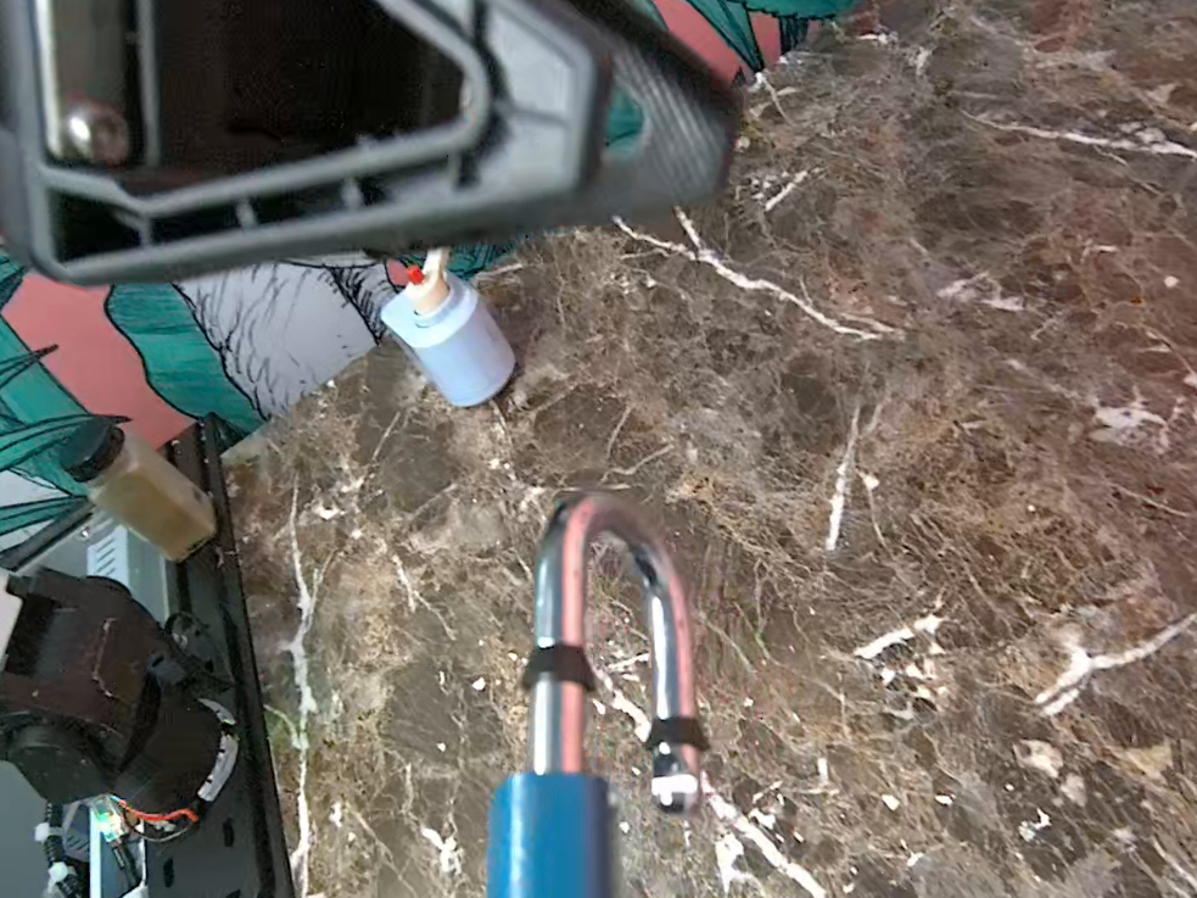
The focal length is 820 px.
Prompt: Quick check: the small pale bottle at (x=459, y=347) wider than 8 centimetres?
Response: No

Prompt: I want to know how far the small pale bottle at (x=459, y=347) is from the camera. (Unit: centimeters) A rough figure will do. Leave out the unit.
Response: 53

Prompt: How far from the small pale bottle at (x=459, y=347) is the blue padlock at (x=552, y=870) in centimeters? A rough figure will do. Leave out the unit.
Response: 48

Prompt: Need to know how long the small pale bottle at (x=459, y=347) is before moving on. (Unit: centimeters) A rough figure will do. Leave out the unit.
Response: 9

